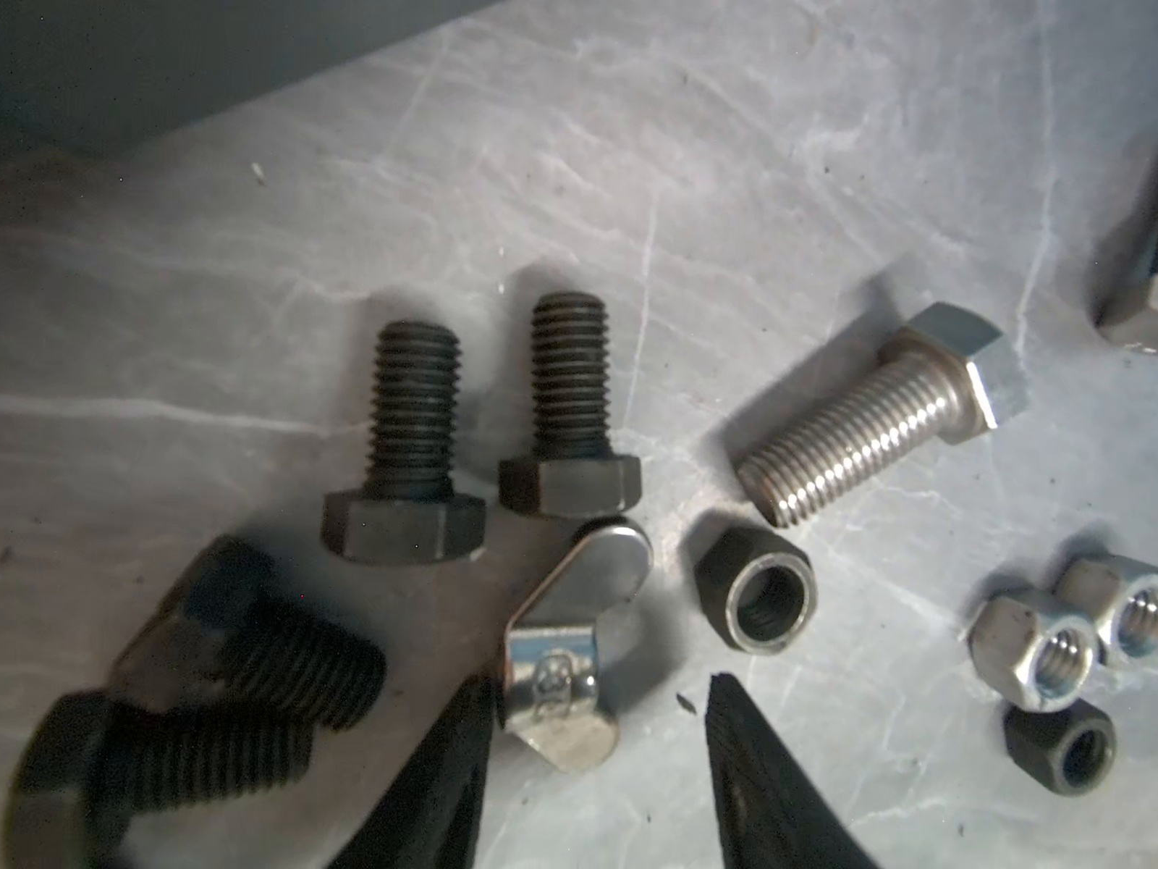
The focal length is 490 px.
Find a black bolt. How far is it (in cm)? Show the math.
Pixel: (403, 520)
Endpoints: (403, 321), (403, 563)
Apparent span = 563 - 321 = 242 px
Real span ≈ 3.4 cm
Distance from the camera = focal length · real span / apparent span = 490 · 3.4 / 242 = 6.9 cm
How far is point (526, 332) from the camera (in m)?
0.090
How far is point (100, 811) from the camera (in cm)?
6.8
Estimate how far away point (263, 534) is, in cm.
8.5
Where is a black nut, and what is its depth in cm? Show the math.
Pixel: (1059, 746)
Endpoints: (1057, 712), (1067, 795)
Apparent span = √((1067 - 1057)² + (795 - 712)²) = 84 px
Real span ≈ 2.0 cm
Distance from the camera = focal length · real span / apparent span = 490 · 2.0 / 84 = 11.7 cm
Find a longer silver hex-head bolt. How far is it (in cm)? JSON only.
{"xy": [948, 387], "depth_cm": 8.9}
